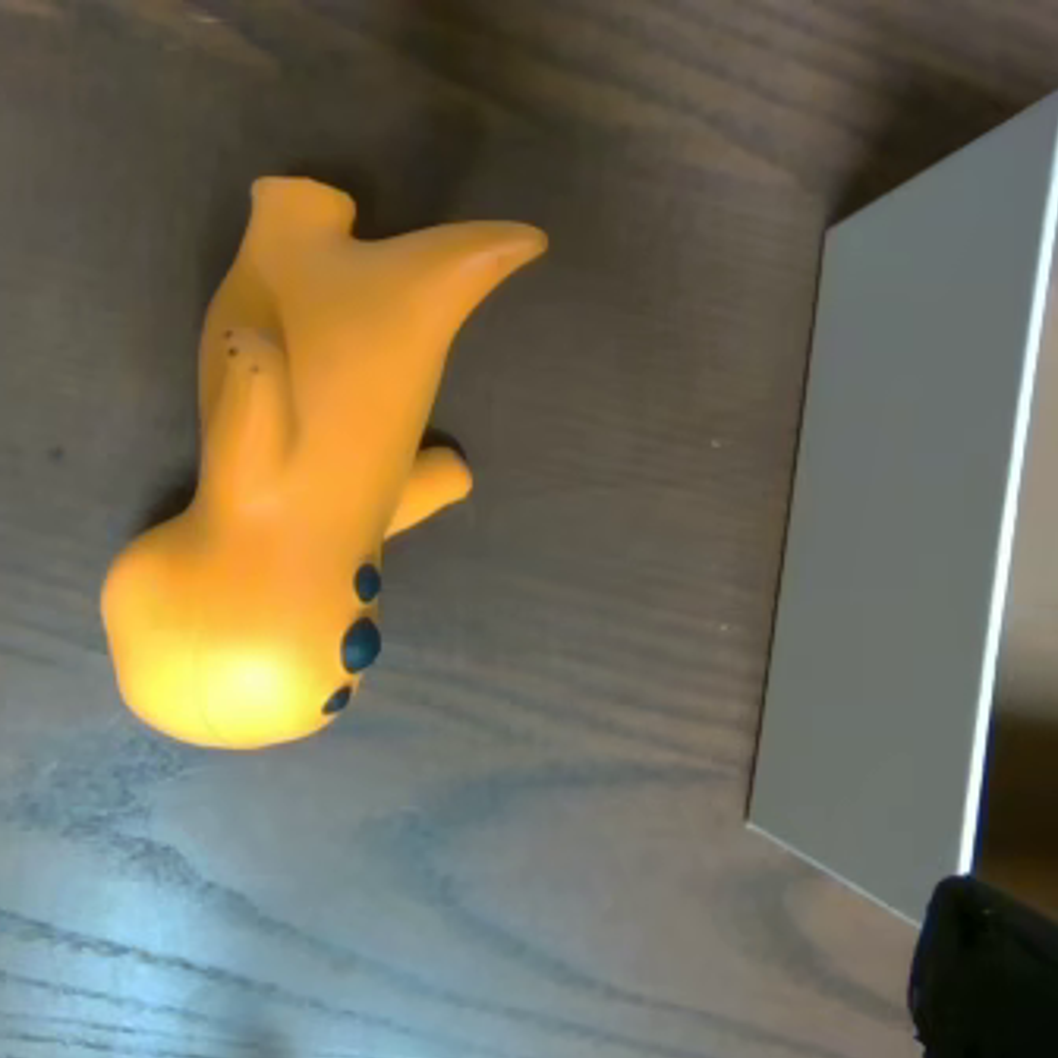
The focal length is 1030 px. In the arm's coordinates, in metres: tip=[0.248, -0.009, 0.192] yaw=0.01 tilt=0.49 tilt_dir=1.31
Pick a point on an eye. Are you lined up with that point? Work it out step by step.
Eye: at (363, 634)
Going straight down, the gripper lands at: (322, 718)
Error right in the picture ≈ 0.009 m
Error up in the picture ≈ 0.020 m
Picture right, in the arm's axes = (cos(yaw), sin(yaw)) = (cos(0.01), sin(0.01)) = (1.000, 0.010)
Picture up, in the arm's axes = (-sin(yaw), cos(yaw)) = (-0.010, 1.000)
Move = error right * picture right + error up * picture up = 0.009 * (1.000, 0.010) + 0.020 * (-0.010, 1.000) = (0.009, 0.020) m
Target = tip + move = (0.248, -0.009) + (0.009, 0.020) = (0.257, 0.011) m
Distance to move = sqrt(0.009^2 + 0.020^2) = 0.022 m
Lined up (within 0.02 m)? 0.022 >= 0.02, so no
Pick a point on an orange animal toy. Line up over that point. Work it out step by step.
Orange animal toy: at (244, 584)
Going straight down, the gripper lands at: (322, 718)
Error right in the picture ≈ -0.019 m
Error up in the picture ≈ 0.032 m
Picture right, in the arm's axes = (cos(yaw), sin(yaw)) = (cos(0.01), sin(0.01)) = (1.000, 0.010)
Picture up, in the arm's axes = (-sin(yaw), cos(yaw)) = (-0.010, 1.000)
Move = error right * picture right + error up * picture up = -0.019 * (1.000, 0.010) + 0.032 * (-0.010, 1.000) = (-0.019, 0.032) m
Target = tip + move = (0.248, -0.009) + (-0.019, 0.032) = (0.229, 0.023) m
Distance to move = sqrt((-0.019)^2 + 0.032^2) = 0.037 m
Lined up to begin with (within 0.02 m)? 0.037 >= 0.02, so no
